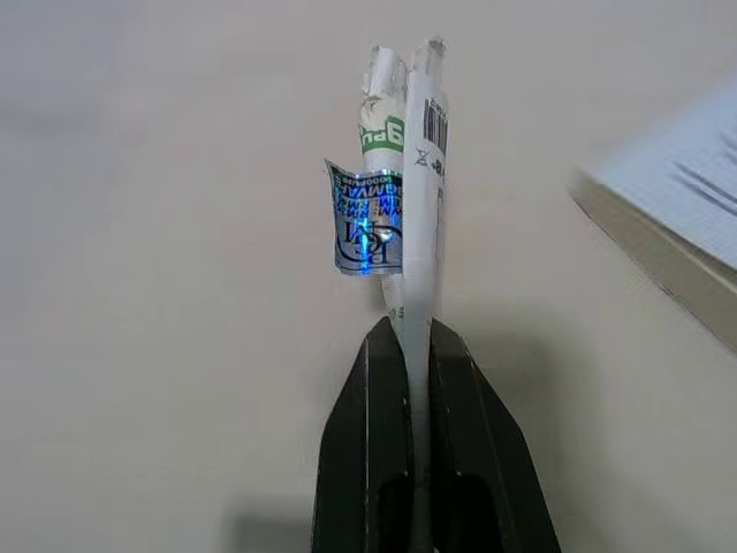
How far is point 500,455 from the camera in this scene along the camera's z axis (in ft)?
0.217

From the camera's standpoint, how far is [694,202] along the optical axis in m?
0.149

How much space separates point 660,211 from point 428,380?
115 mm

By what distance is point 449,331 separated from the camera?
9.3 cm

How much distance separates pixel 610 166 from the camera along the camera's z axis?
0.542ft

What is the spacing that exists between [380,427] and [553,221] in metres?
0.117

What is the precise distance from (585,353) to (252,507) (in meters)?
0.103

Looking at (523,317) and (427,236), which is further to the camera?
(523,317)

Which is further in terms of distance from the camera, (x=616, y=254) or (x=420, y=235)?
(x=616, y=254)

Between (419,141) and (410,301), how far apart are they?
1.51 inches

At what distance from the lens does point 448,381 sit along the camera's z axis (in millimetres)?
76

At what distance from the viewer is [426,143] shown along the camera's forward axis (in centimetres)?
10.6

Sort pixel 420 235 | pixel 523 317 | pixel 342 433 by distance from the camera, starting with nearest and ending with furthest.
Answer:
pixel 342 433, pixel 420 235, pixel 523 317

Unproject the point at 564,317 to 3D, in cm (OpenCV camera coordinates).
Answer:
(5.9, 1.4, 14.0)

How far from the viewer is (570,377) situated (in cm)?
13.0

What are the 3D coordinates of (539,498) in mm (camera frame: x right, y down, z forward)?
(23, 31, 63)

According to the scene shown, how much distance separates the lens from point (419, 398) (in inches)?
3.15

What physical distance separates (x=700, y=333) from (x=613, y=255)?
33 mm

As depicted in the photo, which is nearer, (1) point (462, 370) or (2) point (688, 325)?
(1) point (462, 370)

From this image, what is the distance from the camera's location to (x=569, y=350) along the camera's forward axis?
0.134m

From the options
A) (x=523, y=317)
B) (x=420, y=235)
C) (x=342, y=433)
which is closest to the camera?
(x=342, y=433)

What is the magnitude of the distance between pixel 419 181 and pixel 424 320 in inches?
1.26

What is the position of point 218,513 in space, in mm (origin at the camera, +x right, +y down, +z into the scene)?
(-42, 68, 130)
